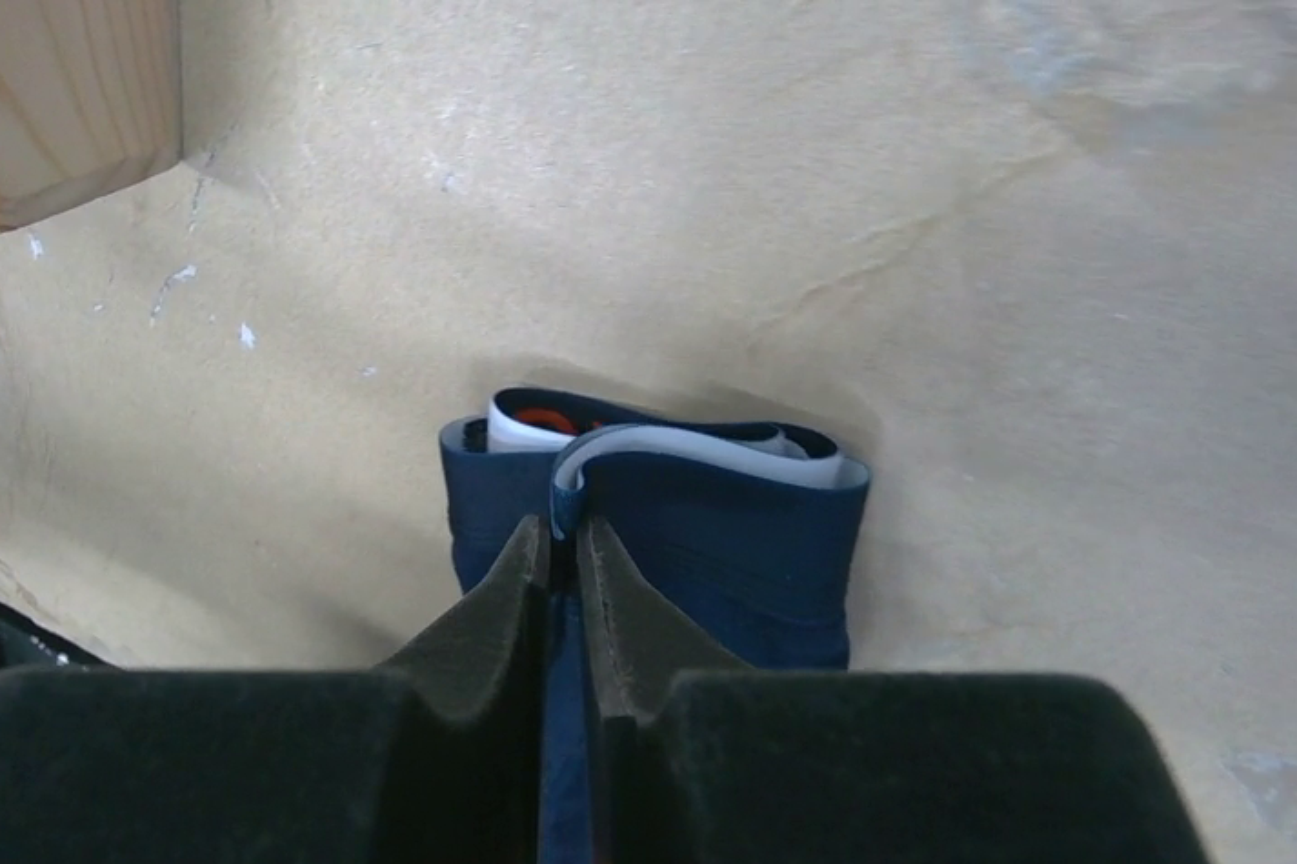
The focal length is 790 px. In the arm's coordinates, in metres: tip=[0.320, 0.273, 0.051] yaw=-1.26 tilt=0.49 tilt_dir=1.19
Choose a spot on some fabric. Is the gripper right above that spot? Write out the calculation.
Fabric: pixel (726, 501)
Spot straight below the gripper: (591, 489)
Gap right in the image ≈ 0.026 m
Gap up in the image ≈ -0.001 m
Image right, in the arm's axes = (cos(yaw), sin(yaw)) = (cos(-1.26), sin(-1.26)) = (0.306, -0.952)
Image up, in the arm's axes = (-sin(yaw), cos(yaw)) = (0.952, 0.306)
Move = gap right × image right + gap up × image up = 0.026 × (0.306, -0.952) + (-0.001) × (0.952, 0.306) = (0.007, -0.025) m
New position = tip + move = (0.320, 0.273) + (0.007, -0.025) = (0.327, 0.248) m
Length of the move = √(0.007² + (-0.025)²) = 0.026 m
Lined up (within 0.02 m)? 0.026 ≥ 0.02, so no
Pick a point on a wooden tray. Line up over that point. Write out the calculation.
Wooden tray: pixel (40, 126)
Spot straight below the gripper: (591, 489)
Gap right in the image ≈ -0.104 m
Gap up in the image ≈ 0.065 m
Image right, in the arm's axes = (cos(yaw), sin(yaw)) = (cos(-1.26), sin(-1.26)) = (0.306, -0.952)
Image up, in the arm's axes = (-sin(yaw), cos(yaw)) = (0.952, 0.306)
Move = gap right × image right + gap up × image up = -0.104 × (0.306, -0.952) + 0.065 × (0.952, 0.306) = (0.030, 0.119) m
New position = tip + move = (0.320, 0.273) + (0.030, 0.119) = (0.350, 0.392) m
Length of the move = √(0.030² + 0.119²) = 0.123 m
Already lined up (within 0.02 m)? 0.123 ≥ 0.02, so no
